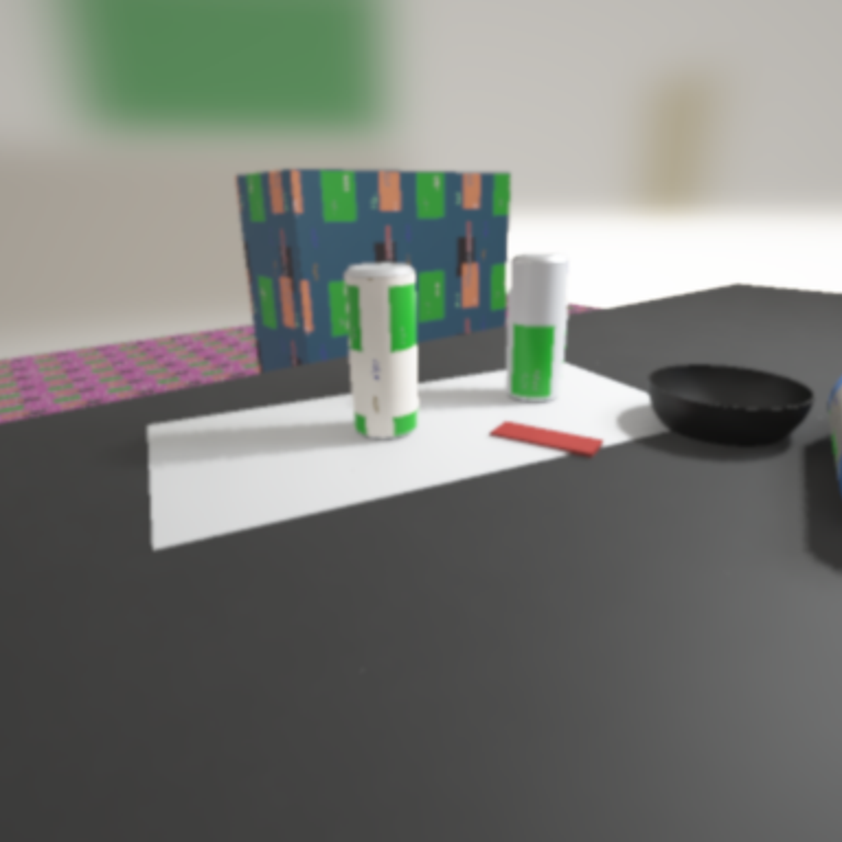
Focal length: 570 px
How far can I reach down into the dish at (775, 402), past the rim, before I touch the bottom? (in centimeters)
3
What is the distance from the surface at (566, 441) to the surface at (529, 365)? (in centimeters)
11
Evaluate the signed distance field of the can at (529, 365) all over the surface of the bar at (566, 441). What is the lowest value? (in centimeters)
6
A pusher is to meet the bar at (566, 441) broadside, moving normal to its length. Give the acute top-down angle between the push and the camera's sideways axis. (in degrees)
57
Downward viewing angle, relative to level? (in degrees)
21
